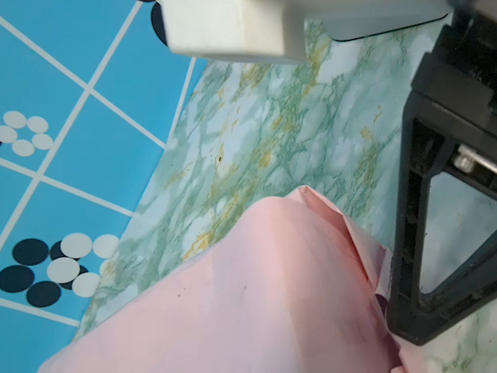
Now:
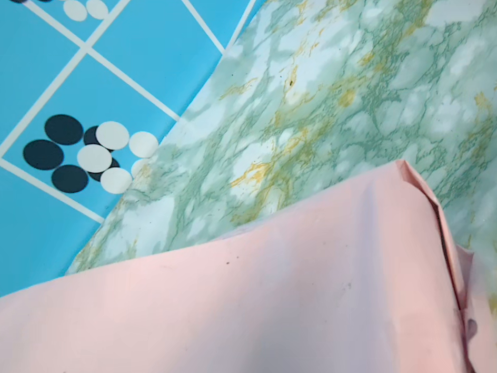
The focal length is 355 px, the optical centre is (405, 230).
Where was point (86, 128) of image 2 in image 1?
[50, 245]
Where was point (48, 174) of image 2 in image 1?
[22, 295]
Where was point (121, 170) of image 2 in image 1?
[90, 274]
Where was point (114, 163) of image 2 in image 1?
[82, 269]
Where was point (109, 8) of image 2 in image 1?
[53, 138]
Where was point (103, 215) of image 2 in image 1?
[79, 318]
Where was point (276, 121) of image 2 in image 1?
[212, 195]
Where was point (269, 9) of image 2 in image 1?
[195, 101]
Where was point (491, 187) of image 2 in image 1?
[381, 200]
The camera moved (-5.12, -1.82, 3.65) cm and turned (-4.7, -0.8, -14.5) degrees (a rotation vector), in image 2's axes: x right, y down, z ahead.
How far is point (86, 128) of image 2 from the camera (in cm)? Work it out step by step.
Same point in image 1: (50, 245)
Lens distortion: small, but non-square pixels can throw off triangulation
Depth ≈ 31.8 cm
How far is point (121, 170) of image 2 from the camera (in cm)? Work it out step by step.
Same point in image 1: (90, 274)
Lens distortion: small
With the camera's turn undone = (90, 274) rotated by (4.7, 0.8, 14.5) degrees = (101, 166)
Shift in x = 101 - 121 = -20 px
Pixels from centre = 101 - 405 = -304 px
Depth = (focal length × move right - pixels from centre × move ahead) / shift = (355 × (-5.12) - (-304) × 3.65) / (-20) = (-1817.6 - (-1109.6)) / (-20) = -708 / (-20) = 35.4 cm
